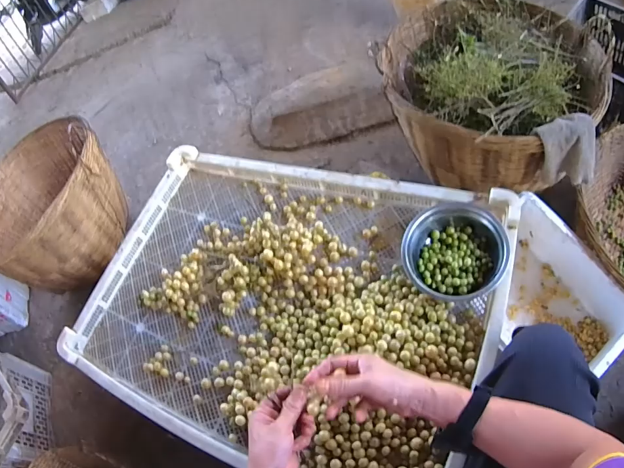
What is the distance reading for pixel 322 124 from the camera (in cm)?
135.4

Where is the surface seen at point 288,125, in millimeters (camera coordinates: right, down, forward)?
(-82, -388, 1415)

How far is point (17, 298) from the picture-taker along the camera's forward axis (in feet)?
4.23

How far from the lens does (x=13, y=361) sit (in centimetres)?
100.6

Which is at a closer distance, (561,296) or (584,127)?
(584,127)

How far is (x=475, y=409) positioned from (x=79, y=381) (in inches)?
47.01

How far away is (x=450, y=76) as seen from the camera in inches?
29.61

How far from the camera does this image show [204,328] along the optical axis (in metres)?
0.76

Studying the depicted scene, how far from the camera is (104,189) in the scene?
1121 millimetres

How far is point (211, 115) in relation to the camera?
1.62 metres

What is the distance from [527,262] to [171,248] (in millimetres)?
873

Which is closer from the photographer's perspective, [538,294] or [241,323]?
[241,323]

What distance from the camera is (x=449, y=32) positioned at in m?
0.98

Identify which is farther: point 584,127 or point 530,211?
point 530,211

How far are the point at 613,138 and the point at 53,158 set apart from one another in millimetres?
1917

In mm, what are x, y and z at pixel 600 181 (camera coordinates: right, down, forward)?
(830, -116, 933)

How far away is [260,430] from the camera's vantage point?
427mm

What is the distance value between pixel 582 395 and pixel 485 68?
591 mm

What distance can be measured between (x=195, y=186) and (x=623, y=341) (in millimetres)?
1045

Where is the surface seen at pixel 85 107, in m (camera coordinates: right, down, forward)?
(-1.349, -0.727, 2.048)

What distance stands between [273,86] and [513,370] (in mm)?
1432
